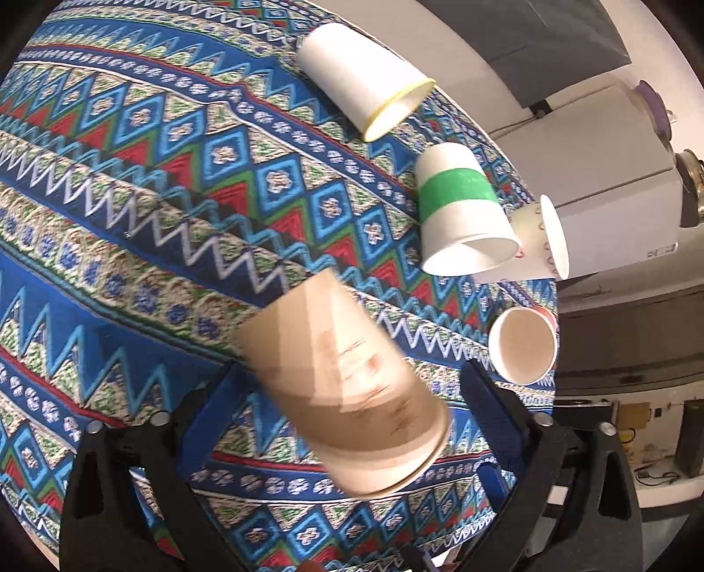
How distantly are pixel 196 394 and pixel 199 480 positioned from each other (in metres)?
0.06

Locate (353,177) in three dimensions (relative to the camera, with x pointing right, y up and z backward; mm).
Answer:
(2, 76, -179)

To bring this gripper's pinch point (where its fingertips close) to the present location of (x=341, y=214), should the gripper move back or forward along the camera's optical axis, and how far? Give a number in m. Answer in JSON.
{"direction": "forward", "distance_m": 0.037}

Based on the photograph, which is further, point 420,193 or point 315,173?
point 420,193

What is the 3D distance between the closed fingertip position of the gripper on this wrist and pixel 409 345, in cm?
6.5

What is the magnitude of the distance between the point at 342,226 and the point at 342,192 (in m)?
0.03

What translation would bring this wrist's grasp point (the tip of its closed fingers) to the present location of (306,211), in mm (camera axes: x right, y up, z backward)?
(-26, 79, -24)

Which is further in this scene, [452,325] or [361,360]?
[452,325]

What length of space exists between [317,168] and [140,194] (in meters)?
0.11

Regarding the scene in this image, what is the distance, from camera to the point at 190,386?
4.12 inches

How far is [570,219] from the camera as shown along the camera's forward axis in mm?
605

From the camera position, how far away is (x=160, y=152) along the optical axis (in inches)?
4.23

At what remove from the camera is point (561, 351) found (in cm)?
216.3

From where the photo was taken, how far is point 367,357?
0.299ft

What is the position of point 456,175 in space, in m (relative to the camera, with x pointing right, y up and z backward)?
(0.073, 0.077, -0.168)

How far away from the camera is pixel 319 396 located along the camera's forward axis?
0.09 m

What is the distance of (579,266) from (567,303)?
1627 millimetres

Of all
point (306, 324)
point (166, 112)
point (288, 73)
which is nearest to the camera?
point (306, 324)

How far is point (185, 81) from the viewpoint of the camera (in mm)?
115

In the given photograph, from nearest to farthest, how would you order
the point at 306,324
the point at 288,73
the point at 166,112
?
the point at 306,324 → the point at 166,112 → the point at 288,73

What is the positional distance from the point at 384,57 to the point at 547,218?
17.1cm

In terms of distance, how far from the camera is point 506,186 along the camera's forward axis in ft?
1.11

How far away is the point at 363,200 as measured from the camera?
180mm

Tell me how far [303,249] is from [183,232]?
0.219ft

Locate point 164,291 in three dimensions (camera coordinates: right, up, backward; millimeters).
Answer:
(-87, -2, -105)

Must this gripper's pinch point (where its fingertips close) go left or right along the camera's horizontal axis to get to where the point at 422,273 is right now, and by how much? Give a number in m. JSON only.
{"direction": "right", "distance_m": 0.054}
